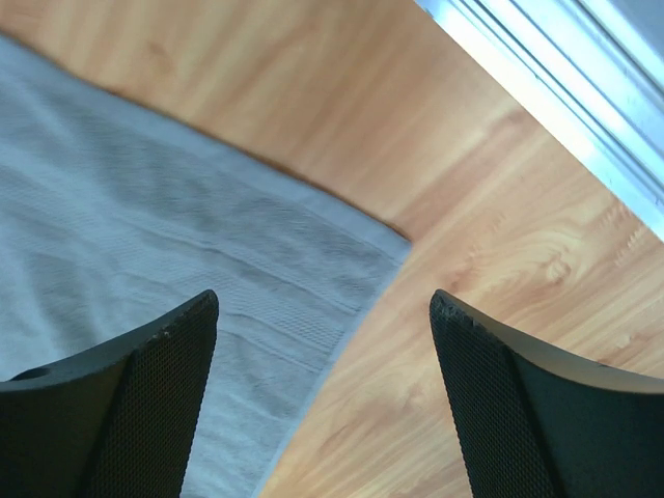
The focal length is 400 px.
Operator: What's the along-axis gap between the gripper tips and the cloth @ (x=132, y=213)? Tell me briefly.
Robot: About 10.2 cm.
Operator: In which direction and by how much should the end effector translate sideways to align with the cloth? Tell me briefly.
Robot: Just about 12.5 cm left.
